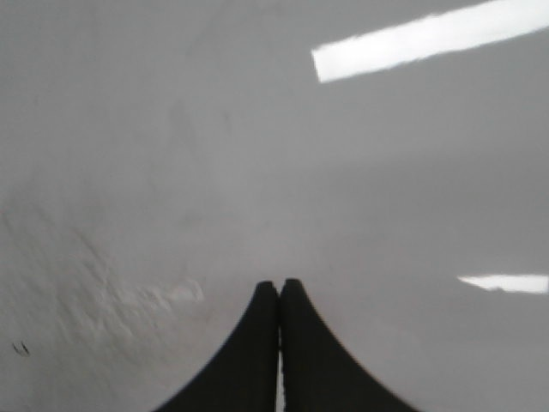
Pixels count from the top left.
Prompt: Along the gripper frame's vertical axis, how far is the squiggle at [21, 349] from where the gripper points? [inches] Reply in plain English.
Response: The up/down offset of the squiggle at [21, 349] from the tool axis, in the gripper's frame, is 5.8 in down.

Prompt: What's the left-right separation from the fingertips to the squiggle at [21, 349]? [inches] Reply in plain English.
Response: The side-to-side move that centers the gripper on the squiggle at [21, 349] is 7.5 in left.

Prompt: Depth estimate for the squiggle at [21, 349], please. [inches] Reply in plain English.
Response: From where the picture was taken, the squiggle at [21, 349] is about 12.5 in away.

